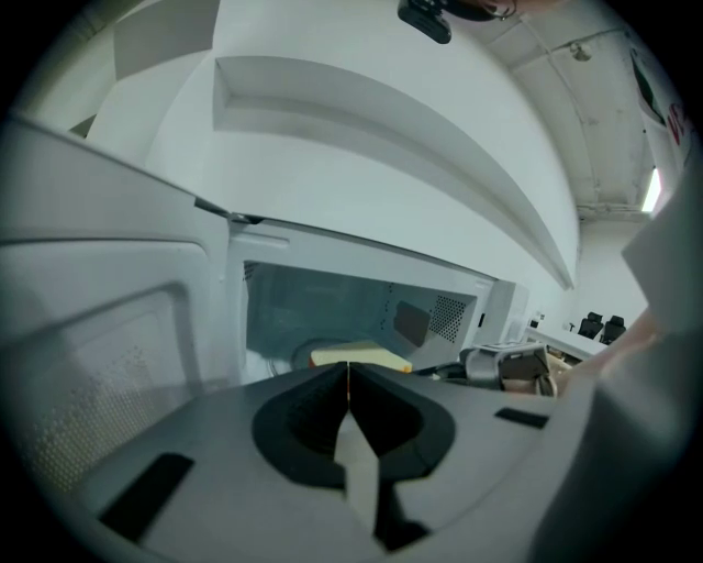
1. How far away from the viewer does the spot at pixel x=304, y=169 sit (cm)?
Roughly 41.1 cm from the viewpoint.
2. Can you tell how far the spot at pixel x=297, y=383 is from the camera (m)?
It's roughly 0.073 m from the lens.
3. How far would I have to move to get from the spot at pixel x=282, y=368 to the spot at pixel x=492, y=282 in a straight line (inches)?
That's roughly 14.2 in.
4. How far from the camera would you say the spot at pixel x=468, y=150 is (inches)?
That's 16.8 in.
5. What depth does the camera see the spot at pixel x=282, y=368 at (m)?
Roughly 0.243 m.
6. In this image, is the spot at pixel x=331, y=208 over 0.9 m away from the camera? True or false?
false
